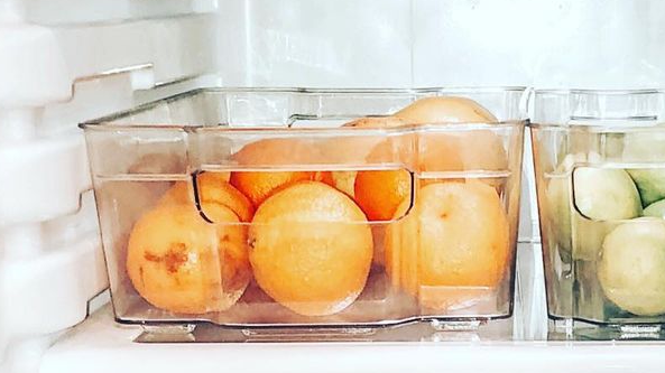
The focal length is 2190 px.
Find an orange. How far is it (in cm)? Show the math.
Location: (311, 249)
Edges: (288, 185), (335, 314)
Apparent size = sqrt((335 - 288)^2 + (314 - 185)^2) = 137 px
Real size: about 6.7 cm
Distance from the camera = focal length * real size / apparent size = 2190 * 6.7 / 137 = 107.1 cm
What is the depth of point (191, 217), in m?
1.073
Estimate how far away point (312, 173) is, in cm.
108.1
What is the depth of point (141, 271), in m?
1.082
